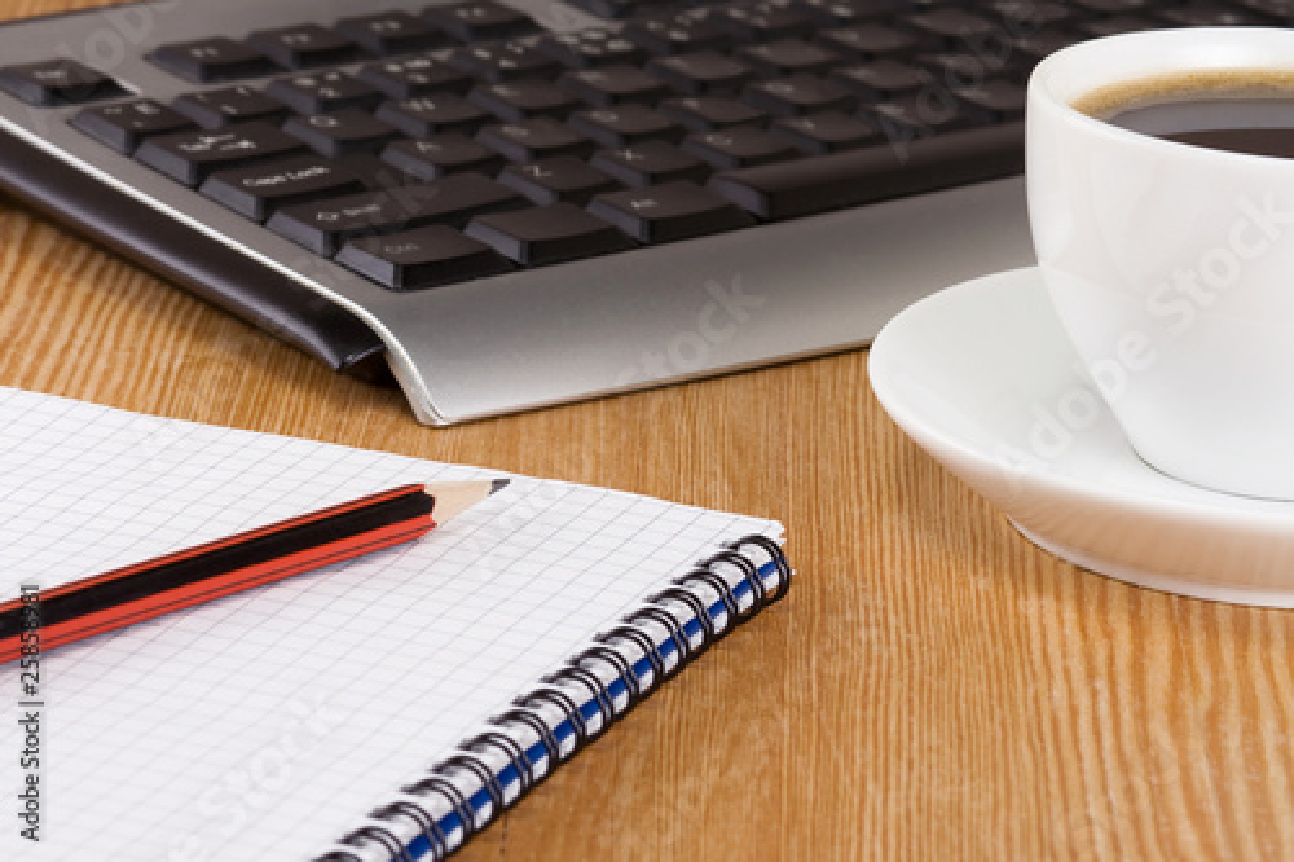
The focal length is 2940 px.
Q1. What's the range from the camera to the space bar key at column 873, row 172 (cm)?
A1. Roughly 55.3 cm.

